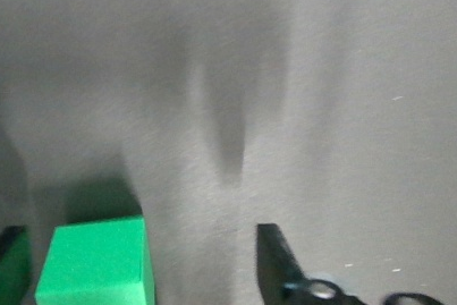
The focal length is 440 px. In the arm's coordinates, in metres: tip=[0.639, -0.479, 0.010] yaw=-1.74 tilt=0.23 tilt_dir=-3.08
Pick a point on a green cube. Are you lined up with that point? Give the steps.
Green cube: pixel (98, 286)
Where the gripper would land: (143, 258)
Offset right in the picture ≈ -0.014 m
Offset up in the picture ≈ 0.011 m (as if seen from straight overhead; perspective puts the point's pixel below the landing spot)
Picture right, in the arm's axes = (cos(yaw), sin(yaw)) = (cos(-1.74), sin(-1.74)) = (-0.168, -0.986)
Picture up, in the arm's axes = (-sin(yaw), cos(yaw)) = (0.986, -0.168)
Move = offset right × picture right + offset up × picture up = -0.014 × (-0.168, -0.986) + 0.011 × (0.986, -0.168) = (0.013, 0.012) m
New position = tip + move = (0.639, -0.479) + (0.013, 0.012) = (0.652, -0.467) m
Distance to move = √(0.013² + 0.012²) = 0.018 m
Lined up (within 0.02 m)? 0.018 < 0.02, so yes
